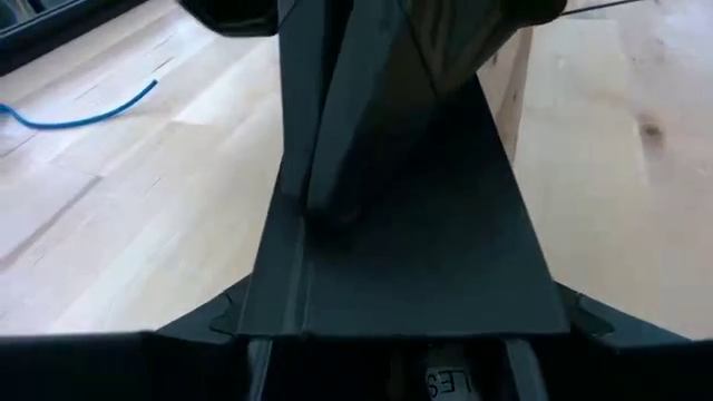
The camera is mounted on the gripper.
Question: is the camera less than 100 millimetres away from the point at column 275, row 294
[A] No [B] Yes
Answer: B

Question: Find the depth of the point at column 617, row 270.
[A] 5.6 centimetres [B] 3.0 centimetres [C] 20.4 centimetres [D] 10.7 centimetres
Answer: D

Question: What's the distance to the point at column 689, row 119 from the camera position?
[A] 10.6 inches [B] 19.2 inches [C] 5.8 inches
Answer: C

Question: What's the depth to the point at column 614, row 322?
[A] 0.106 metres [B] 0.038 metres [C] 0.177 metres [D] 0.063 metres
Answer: D

